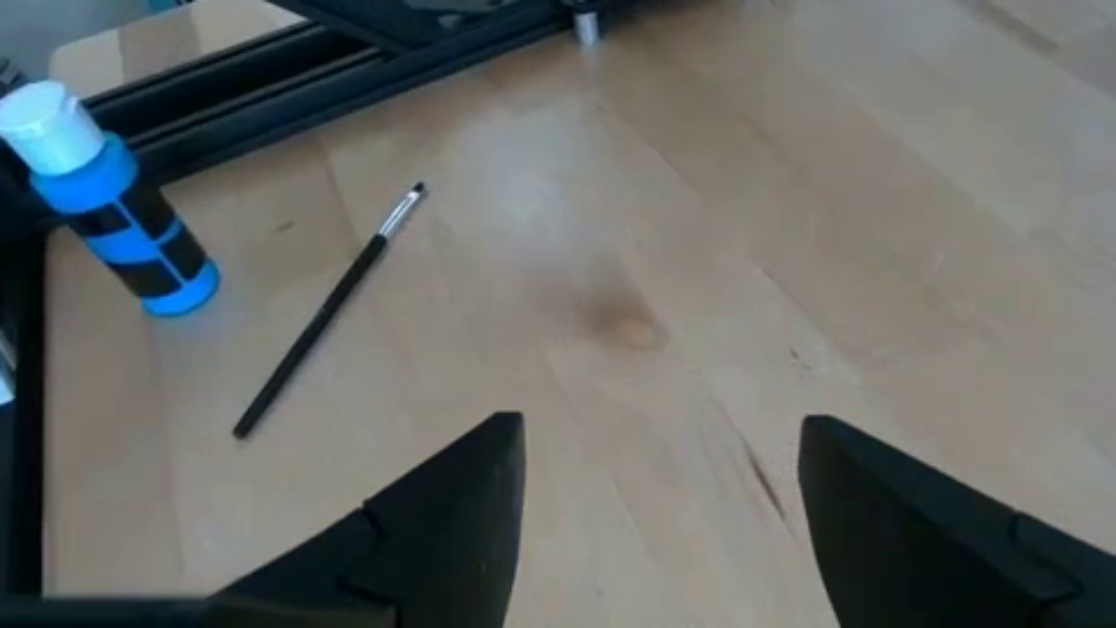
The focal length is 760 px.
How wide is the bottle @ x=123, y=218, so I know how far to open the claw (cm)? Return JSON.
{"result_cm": 3.3}
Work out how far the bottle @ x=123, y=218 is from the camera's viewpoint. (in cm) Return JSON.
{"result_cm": 28.4}
